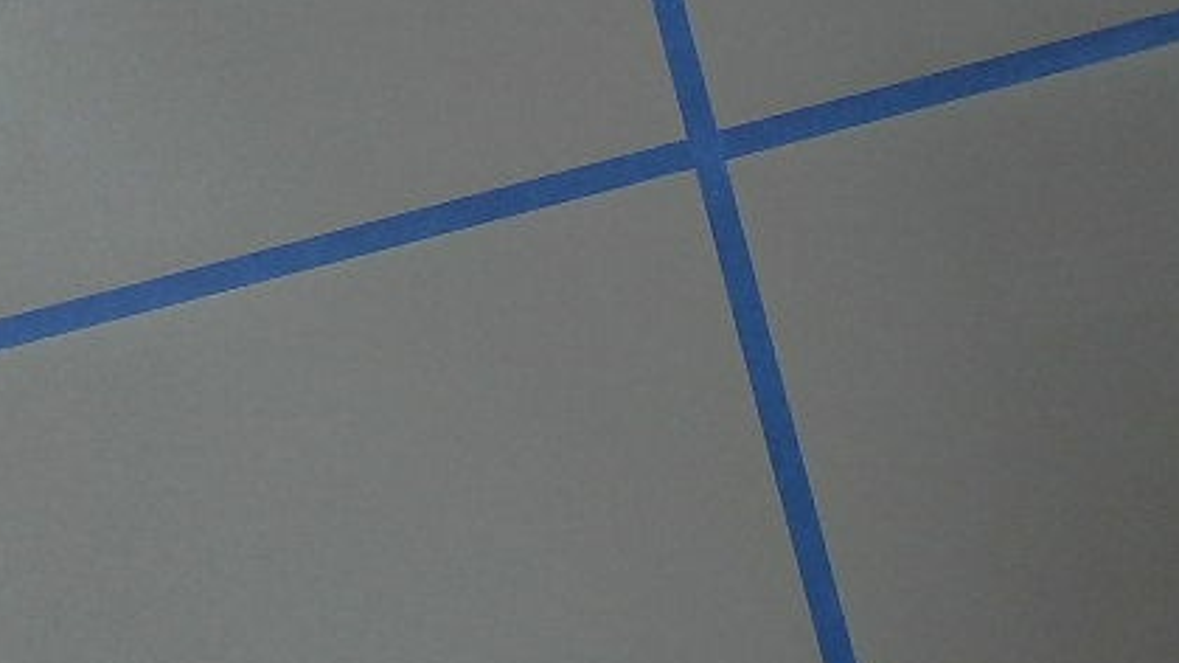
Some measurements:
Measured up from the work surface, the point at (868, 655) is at 0 inches.
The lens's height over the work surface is 16 inches.
